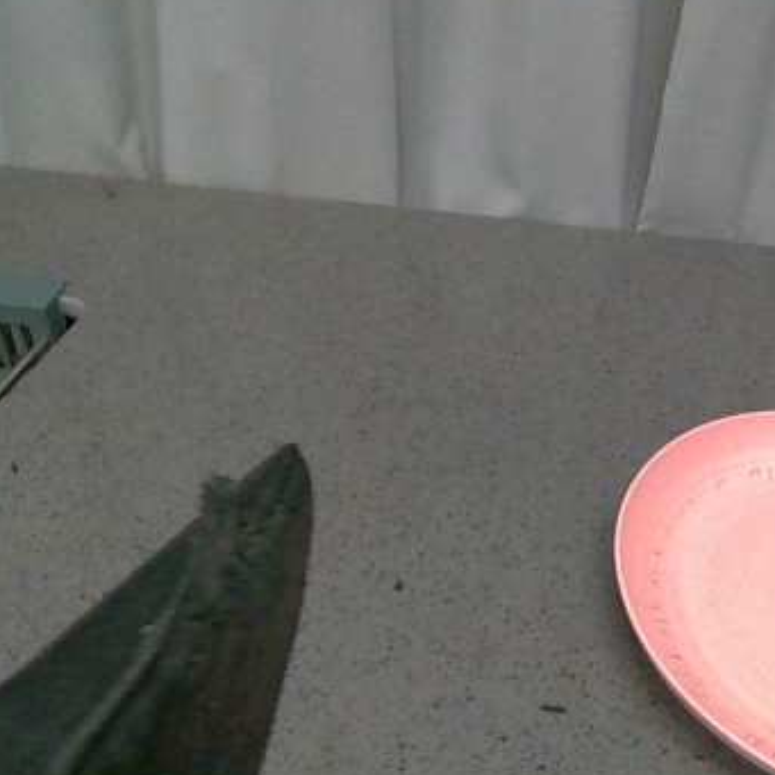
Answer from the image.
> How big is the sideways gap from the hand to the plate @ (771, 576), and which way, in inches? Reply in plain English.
For the fingers to line up with the plate @ (771, 576), the hand should shift 4.5 in to the right.
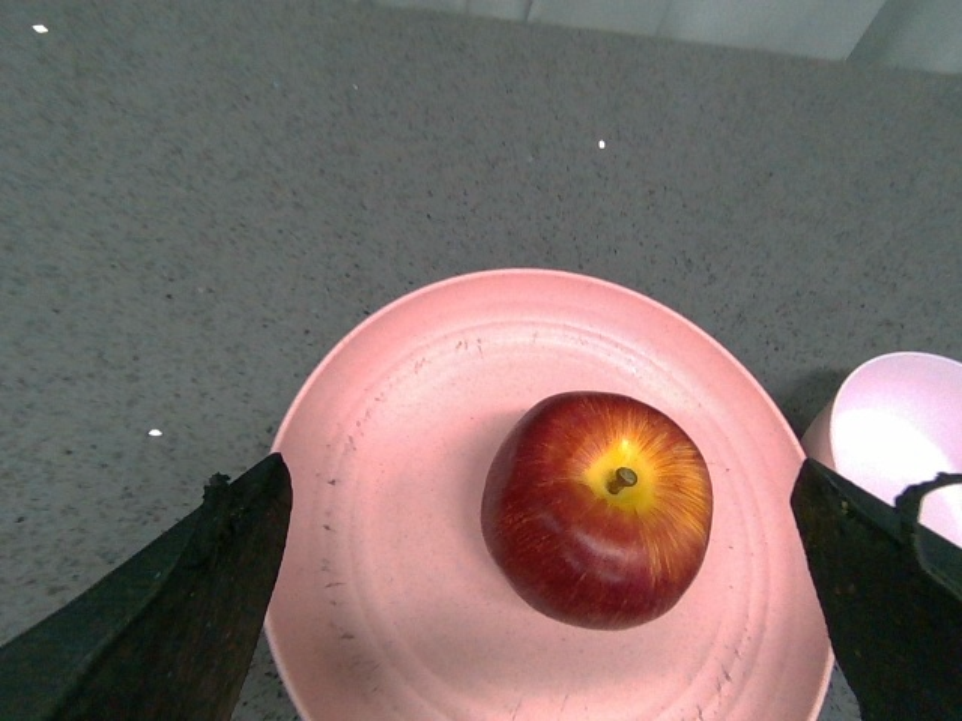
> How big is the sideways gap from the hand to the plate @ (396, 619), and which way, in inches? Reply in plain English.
For the fingers to line up with the plate @ (396, 619), the hand should shift 1.6 in to the left.
